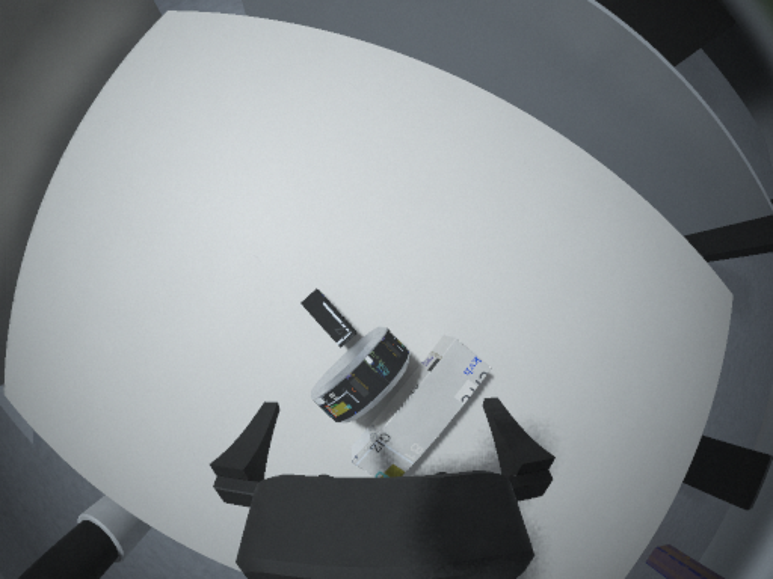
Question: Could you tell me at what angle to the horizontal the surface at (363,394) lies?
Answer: about 5°

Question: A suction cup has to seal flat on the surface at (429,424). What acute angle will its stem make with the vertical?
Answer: about 0°

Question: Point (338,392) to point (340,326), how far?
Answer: about 0.066 m

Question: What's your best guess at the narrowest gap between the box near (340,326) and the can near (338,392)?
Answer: about 0.008 m

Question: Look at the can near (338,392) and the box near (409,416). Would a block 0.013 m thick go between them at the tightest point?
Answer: yes

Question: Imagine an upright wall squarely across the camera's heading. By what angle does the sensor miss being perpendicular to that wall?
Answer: about 7°

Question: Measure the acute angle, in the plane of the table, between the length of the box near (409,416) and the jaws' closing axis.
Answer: about 50°

